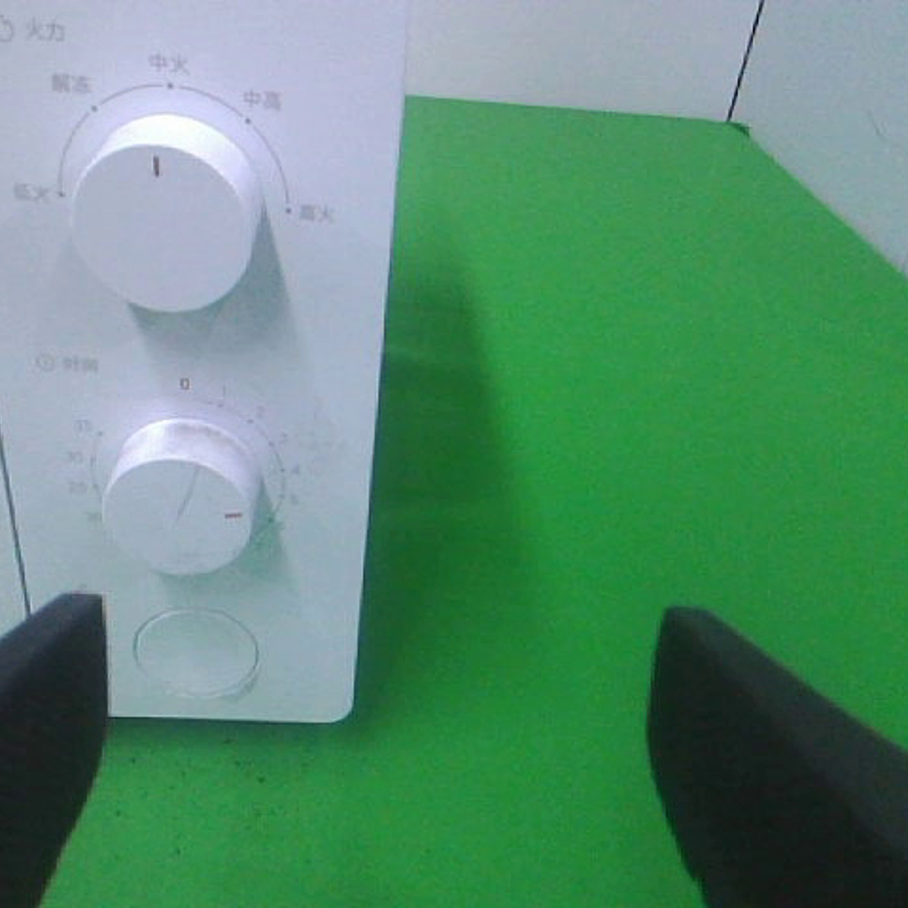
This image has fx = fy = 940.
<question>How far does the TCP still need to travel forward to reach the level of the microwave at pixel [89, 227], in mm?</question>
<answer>94 millimeters forward.</answer>
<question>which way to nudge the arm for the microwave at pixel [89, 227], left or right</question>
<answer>Pretty sure it's left.</answer>
